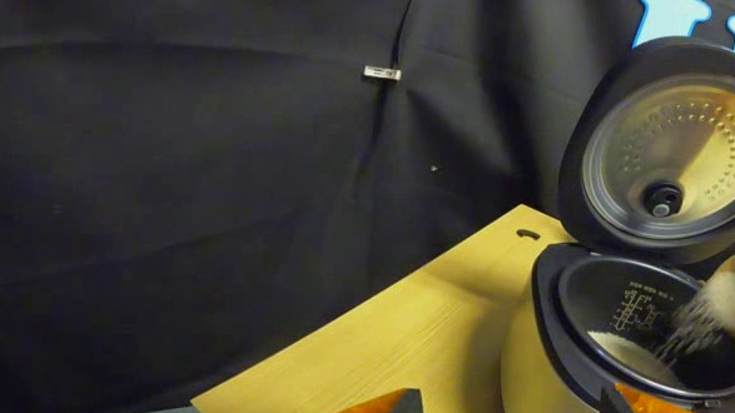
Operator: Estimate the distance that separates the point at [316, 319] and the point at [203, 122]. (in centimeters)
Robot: That's roughly 67cm.
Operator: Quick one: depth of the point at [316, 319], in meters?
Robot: It's roughly 1.05m from the lens.
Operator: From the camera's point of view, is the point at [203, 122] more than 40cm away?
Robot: Yes
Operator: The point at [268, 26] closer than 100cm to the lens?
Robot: Yes
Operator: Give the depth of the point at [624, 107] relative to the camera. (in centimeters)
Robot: Its depth is about 26cm.
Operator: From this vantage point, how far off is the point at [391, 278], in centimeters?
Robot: The camera is 104cm from the point at [391, 278].
